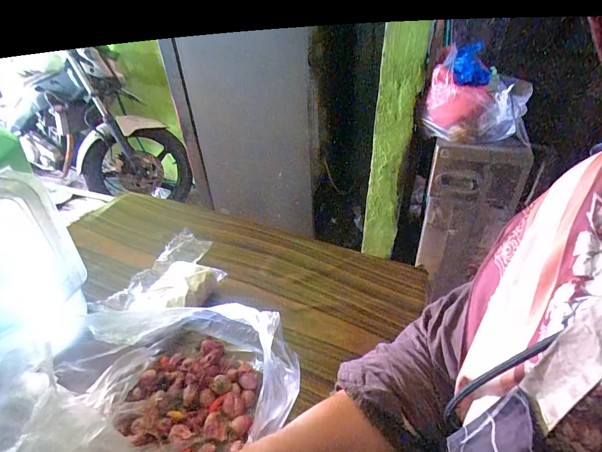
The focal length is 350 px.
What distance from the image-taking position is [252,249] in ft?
1.984

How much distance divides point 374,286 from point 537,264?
1.049ft

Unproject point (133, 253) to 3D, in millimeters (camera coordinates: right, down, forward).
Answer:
(-290, 47, 602)

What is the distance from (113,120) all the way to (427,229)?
1.609 metres

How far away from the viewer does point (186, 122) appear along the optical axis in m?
1.321

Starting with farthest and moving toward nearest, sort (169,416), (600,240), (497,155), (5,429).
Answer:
(497,155) → (169,416) → (5,429) → (600,240)

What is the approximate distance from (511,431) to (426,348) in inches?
6.38

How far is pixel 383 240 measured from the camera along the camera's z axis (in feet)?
4.499

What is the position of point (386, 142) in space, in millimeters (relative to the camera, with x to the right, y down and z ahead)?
(267, -260, 1081)

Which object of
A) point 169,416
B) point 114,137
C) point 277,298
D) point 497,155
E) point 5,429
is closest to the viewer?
point 5,429

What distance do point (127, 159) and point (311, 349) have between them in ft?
5.908

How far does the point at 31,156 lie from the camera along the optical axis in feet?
6.564

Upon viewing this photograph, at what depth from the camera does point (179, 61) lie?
3.736ft

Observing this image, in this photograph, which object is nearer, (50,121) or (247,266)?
(247,266)

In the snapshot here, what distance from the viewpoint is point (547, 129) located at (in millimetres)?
919

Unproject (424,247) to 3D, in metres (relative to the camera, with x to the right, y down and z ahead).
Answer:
(0.402, 0.071, 1.128)

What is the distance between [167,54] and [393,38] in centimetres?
74.1

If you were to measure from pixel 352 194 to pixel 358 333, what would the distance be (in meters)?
1.181

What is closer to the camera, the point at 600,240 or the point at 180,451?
the point at 600,240

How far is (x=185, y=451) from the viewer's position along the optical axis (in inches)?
13.37

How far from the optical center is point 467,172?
1.001 meters

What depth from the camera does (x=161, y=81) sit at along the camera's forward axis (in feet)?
5.790

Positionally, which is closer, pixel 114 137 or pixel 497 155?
pixel 497 155
